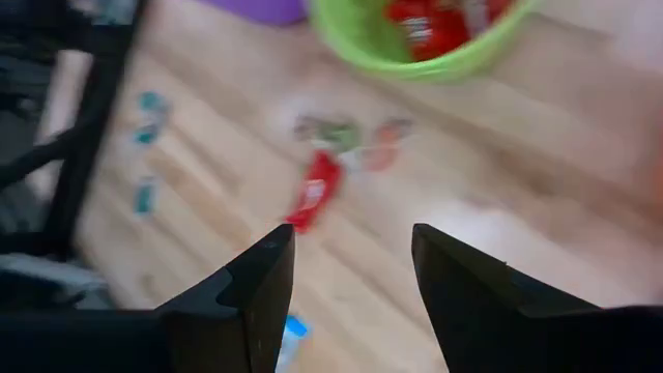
- Find the distance between the green bucket seen at (414, 42) and the camera. No need to be exact.
- 279mm
- Is it the spot at pixel (371, 342) or the spot at pixel (184, 24) that's farther from the camera?
- the spot at pixel (184, 24)
- What's the depth of the spot at pixel (423, 261) in this frame? No need to be exact.
- 100mm
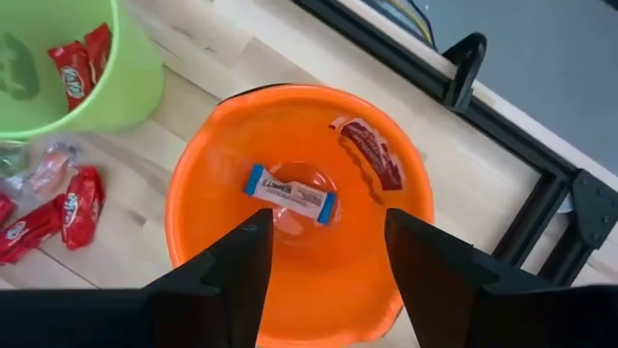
- Find the distance between the spot at pixel (582, 217) and the camera. No need to be exact.
- 319mm
- Is it the spot at pixel (117, 61) or the spot at pixel (530, 258) that's farther from the camera?
- the spot at pixel (530, 258)
- What's the depth of the blue-and-white bar seen at (289, 193) in this frame? No need to be exact.
- 313mm
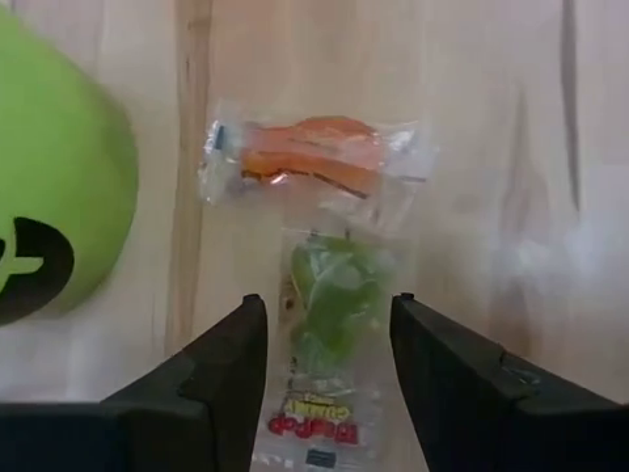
- Find the distance between the spot at pixel (24, 68) and the camera. No need to be exact.
- 109mm
- Is it the spot at pixel (227, 108) or the spot at pixel (29, 307) that's farther from the camera?
- the spot at pixel (227, 108)
- What's the depth of the spot at pixel (368, 91) in this frame? No need to be exact.
- 143mm
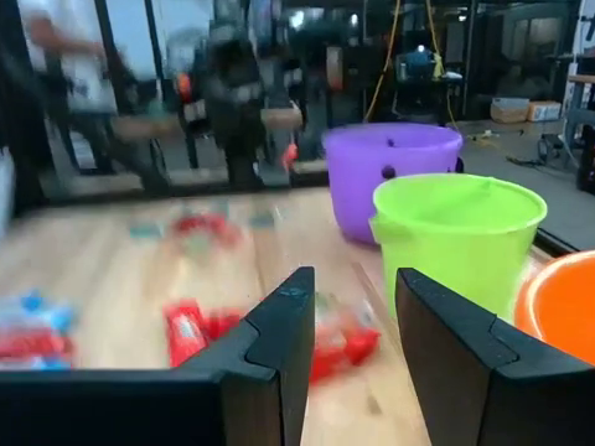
- Find the distance between the candy seen at (200, 328) and the camera. No need to be exact.
- 371mm
- Is it the spot at pixel (247, 211) or the spot at pixel (107, 389) that's farther from the camera?
- the spot at pixel (247, 211)
- What's the depth of the spot at pixel (397, 211) in this frame? No need to be exact.
- 399mm
